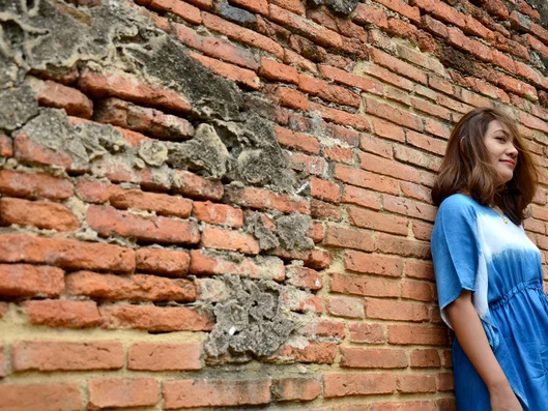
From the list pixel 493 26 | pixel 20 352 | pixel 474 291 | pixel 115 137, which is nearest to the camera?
pixel 20 352

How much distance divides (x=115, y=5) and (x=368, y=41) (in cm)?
119

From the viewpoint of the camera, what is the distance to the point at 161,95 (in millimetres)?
2138

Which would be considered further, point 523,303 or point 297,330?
point 523,303

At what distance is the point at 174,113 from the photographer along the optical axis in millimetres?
2187

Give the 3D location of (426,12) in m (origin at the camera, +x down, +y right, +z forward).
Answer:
(-0.91, 0.72, 3.18)

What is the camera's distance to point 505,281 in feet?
8.91

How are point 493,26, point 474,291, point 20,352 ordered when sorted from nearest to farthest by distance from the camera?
point 20,352, point 474,291, point 493,26

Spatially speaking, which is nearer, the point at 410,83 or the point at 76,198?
the point at 76,198

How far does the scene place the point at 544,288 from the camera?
3239mm

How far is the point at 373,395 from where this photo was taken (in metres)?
2.45

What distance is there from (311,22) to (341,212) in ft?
2.56

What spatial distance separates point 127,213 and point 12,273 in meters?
0.38

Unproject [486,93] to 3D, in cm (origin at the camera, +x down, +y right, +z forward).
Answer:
(-56, 106, 338)

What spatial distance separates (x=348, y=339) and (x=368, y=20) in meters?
1.37

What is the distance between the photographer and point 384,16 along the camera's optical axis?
9.83 ft

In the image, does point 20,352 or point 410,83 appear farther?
point 410,83

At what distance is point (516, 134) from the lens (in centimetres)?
305

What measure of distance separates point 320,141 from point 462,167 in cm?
74

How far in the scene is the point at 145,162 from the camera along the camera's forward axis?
6.75 ft

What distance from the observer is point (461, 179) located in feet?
9.50

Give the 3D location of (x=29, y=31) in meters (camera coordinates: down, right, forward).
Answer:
(-0.48, -0.68, 1.89)

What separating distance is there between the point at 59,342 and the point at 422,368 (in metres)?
1.47
